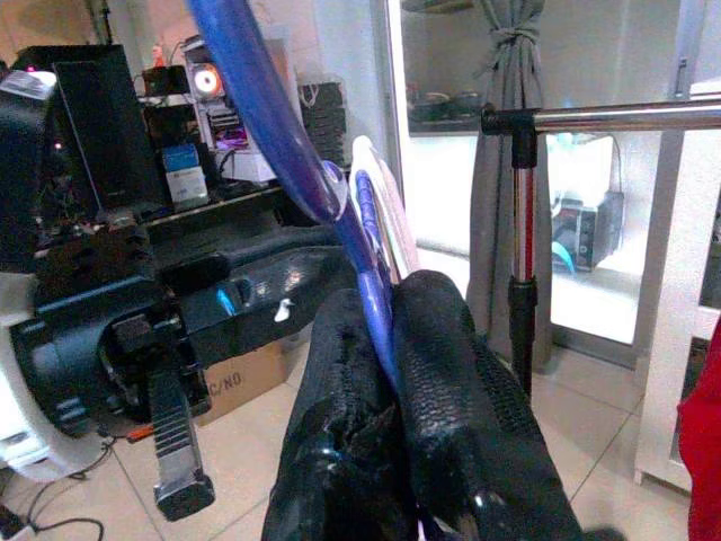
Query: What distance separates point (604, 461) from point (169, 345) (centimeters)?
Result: 120.3
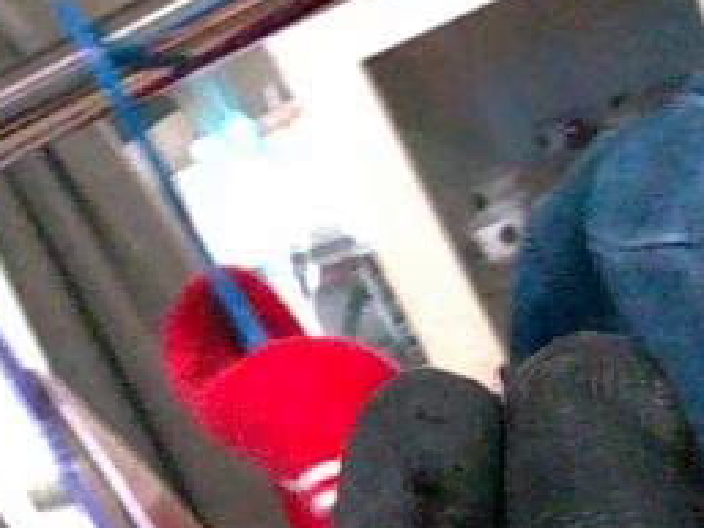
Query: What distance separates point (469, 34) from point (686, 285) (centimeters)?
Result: 61.2
